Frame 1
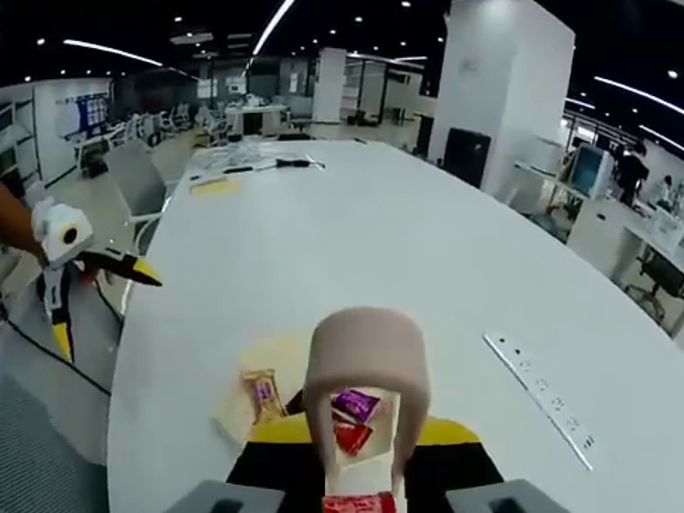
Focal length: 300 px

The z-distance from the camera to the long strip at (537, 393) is 34.0 centimeters.
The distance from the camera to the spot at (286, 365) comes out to 36.5 centimeters.
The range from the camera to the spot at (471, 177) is 262.3 centimeters.
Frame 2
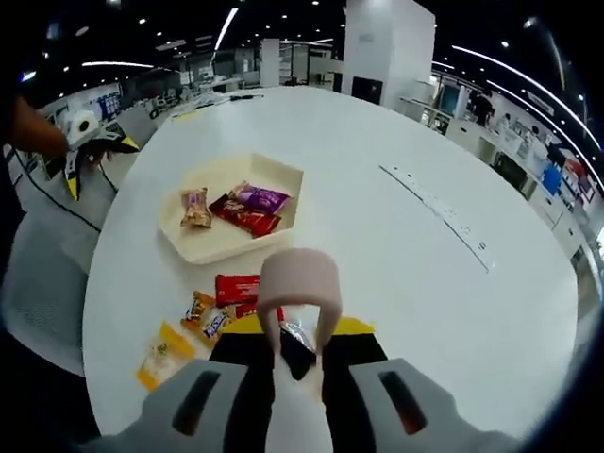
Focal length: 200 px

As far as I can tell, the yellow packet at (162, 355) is 12.2 centimeters from the camera.
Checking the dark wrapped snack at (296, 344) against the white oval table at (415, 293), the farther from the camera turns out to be the white oval table.
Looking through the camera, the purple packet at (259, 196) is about 25.9 centimeters away.
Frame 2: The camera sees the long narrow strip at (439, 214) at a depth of 27.9 centimeters.
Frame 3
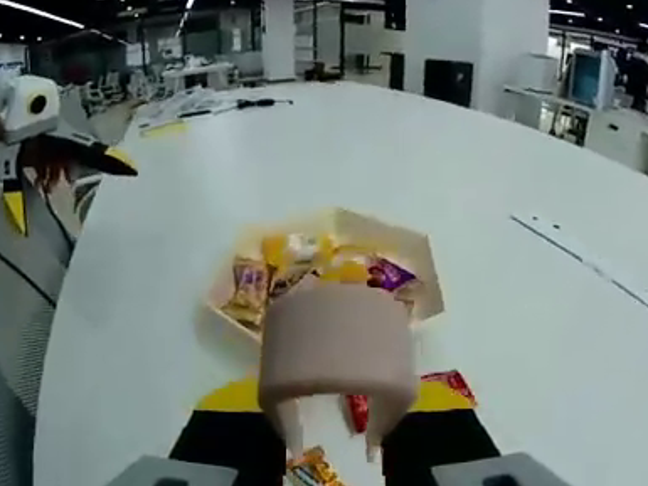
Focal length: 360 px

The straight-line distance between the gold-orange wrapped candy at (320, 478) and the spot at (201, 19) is 758.4 centimeters.
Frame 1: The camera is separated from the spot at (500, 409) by 32.3 centimeters.
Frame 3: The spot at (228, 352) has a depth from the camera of 27.1 centimeters.
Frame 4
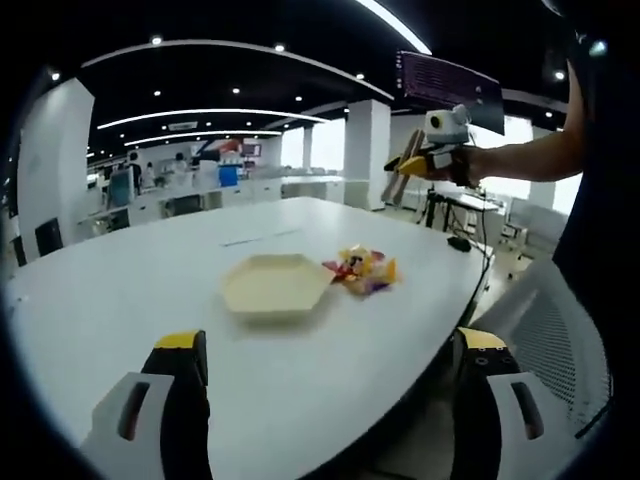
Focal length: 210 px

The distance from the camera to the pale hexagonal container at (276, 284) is 39.6 centimeters.
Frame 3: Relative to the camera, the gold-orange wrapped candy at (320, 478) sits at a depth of 17.1 centimeters.
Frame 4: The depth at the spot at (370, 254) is 55.7 centimeters.
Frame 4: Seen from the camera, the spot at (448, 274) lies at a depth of 46.3 centimeters.
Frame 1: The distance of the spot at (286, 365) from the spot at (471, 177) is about 276.2 centimeters.
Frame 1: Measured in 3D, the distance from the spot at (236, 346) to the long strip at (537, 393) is 45.3 centimeters.
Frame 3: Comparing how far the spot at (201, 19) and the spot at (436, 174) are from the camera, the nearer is the spot at (436, 174).
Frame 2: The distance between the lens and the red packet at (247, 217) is 24.0 centimeters.
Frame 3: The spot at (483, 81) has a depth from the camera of 251.3 centimeters.
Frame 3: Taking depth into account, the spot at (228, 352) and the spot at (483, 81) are 299.4 centimeters apart.
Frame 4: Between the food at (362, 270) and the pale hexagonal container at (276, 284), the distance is 18.1 centimeters.
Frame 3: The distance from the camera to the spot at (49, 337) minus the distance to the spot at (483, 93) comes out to -230.2 centimeters.
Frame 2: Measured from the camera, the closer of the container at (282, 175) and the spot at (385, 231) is the spot at (385, 231).
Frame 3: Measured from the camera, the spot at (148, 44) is 577.5 centimeters away.
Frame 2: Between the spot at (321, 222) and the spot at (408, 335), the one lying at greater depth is the spot at (321, 222).
